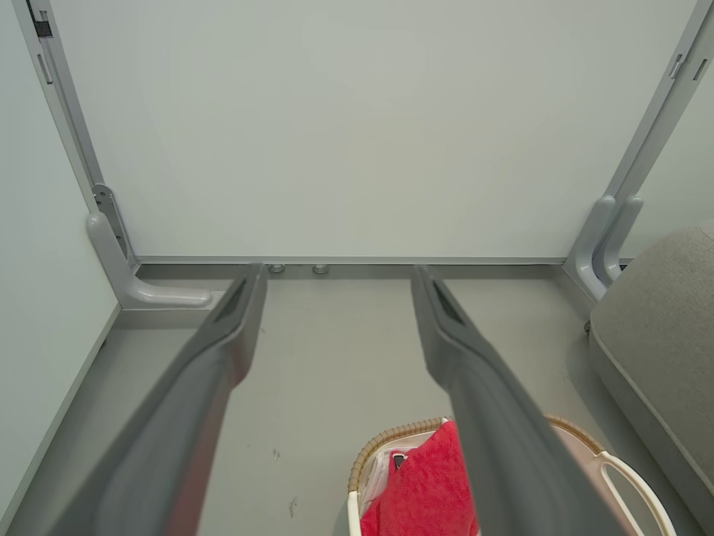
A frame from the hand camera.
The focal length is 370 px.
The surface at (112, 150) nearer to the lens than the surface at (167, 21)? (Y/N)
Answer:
N
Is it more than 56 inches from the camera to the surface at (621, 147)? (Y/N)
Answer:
N
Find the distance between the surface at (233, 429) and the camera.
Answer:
21.3 inches
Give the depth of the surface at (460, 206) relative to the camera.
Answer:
28.6 inches
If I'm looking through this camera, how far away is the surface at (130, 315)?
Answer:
26.9 inches
